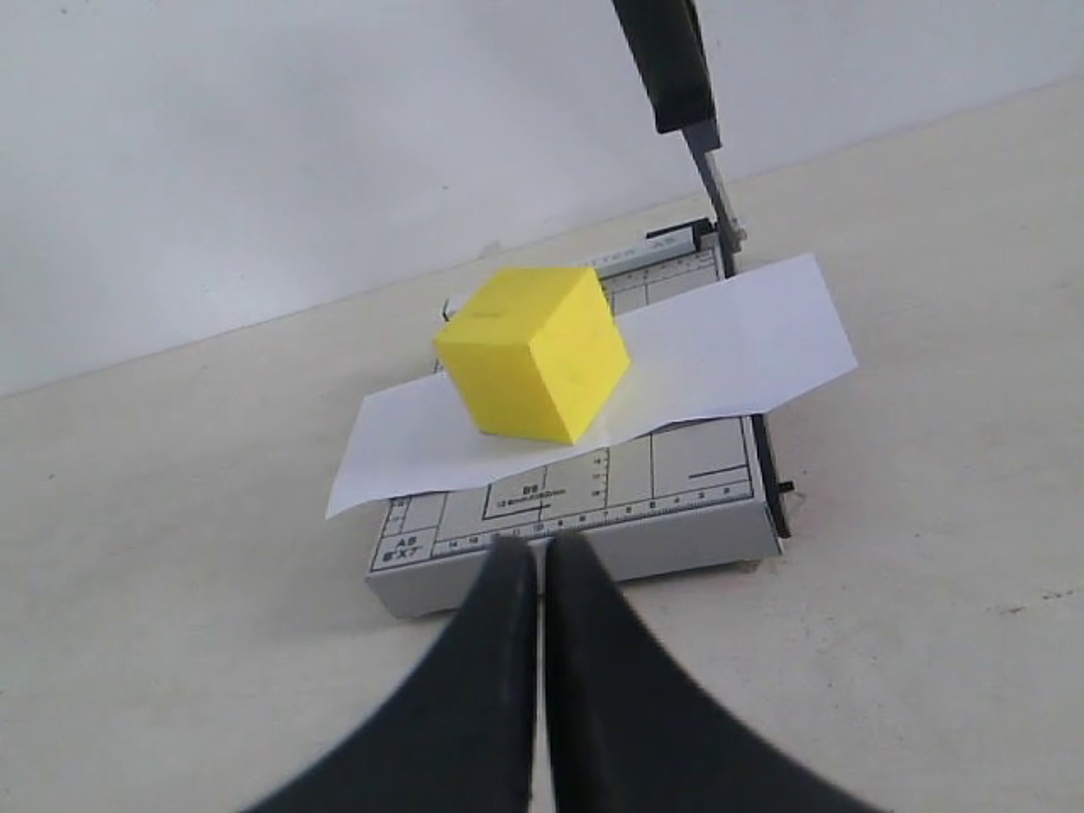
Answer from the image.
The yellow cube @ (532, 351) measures 81 mm across.
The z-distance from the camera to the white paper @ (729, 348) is 397 mm.
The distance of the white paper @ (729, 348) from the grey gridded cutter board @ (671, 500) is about 96 mm.
